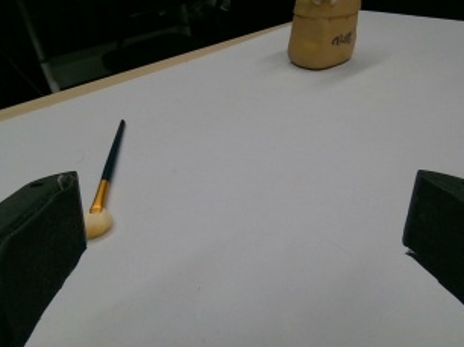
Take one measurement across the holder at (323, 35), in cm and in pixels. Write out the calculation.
True span ≈ 7.8 cm
Edges: (290, 34), (355, 34)
Span in the image = 355 - 290 = 65 px
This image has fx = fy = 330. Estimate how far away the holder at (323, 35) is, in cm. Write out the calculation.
Depth = focal length × true span / span in the image = 330 × 7.8 / 65 = 39.6 cm
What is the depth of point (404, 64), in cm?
40.1
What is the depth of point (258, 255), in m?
0.191
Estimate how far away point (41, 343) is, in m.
0.159
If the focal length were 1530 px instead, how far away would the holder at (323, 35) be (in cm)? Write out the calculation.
Depth = focal length × true span / span in the image = 1530 × 7.8 / 65 = 183.6 cm
